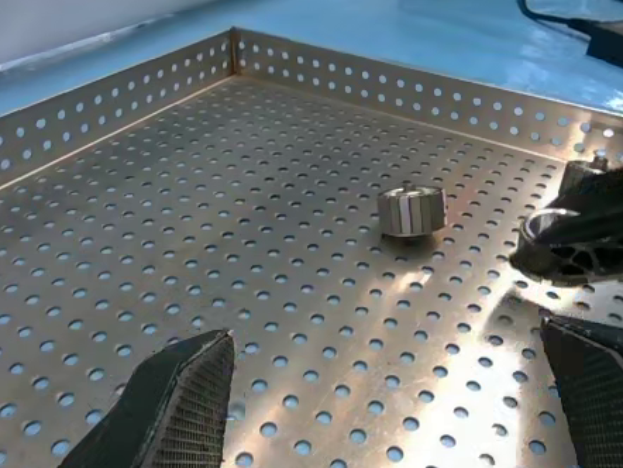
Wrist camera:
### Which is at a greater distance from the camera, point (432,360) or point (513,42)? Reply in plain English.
point (513,42)

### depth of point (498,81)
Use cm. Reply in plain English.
It's 49.4 cm away.

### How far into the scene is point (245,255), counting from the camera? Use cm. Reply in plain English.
About 29.9 cm from the camera.

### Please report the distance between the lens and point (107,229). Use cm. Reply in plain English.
It's roughly 32.0 cm from the lens.

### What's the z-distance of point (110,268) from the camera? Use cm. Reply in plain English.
Somewhere near 29.2 cm.

